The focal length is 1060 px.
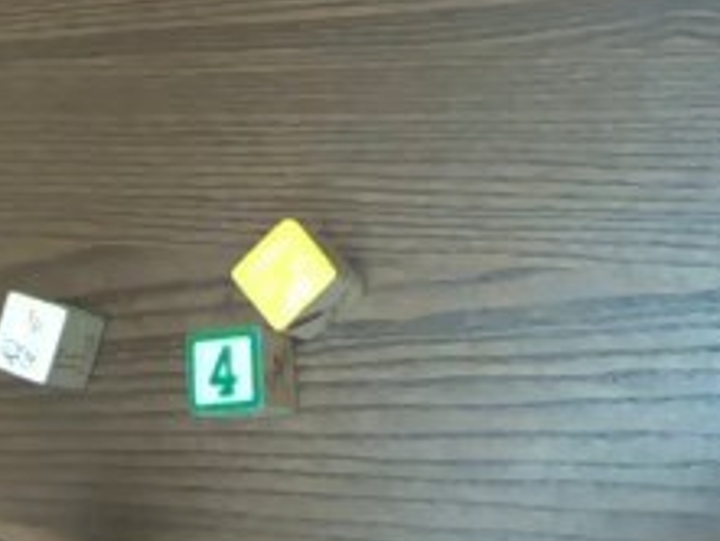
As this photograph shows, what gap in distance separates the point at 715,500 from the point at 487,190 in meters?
0.130

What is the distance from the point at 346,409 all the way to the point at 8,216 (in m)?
0.180

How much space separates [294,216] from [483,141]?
0.077 metres

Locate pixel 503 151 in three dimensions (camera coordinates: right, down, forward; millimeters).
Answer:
(50, -42, 384)

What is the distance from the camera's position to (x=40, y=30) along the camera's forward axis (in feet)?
1.532

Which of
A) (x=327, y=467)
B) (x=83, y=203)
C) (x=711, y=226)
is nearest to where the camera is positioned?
(x=711, y=226)

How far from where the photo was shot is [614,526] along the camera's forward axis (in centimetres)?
34.8

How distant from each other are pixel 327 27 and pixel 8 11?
0.520 ft

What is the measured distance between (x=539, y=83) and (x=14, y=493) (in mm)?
265

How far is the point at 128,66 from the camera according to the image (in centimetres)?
44.7

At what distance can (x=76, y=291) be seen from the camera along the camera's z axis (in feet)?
1.431

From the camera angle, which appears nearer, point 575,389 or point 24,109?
point 575,389

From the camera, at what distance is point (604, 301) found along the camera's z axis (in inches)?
14.27

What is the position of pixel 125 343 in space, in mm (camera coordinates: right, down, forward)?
(-96, 30, 423)

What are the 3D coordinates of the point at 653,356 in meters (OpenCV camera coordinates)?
(0.096, 0.029, 0.354)

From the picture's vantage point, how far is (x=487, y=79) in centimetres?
39.1

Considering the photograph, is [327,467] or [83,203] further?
[83,203]

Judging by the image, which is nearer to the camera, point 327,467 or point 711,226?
point 711,226

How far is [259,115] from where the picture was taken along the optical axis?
0.421 m

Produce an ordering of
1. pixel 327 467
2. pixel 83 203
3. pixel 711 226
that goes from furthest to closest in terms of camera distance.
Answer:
pixel 83 203, pixel 327 467, pixel 711 226

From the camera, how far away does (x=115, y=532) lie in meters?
0.410

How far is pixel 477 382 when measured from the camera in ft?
1.221

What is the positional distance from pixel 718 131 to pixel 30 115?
0.925 feet
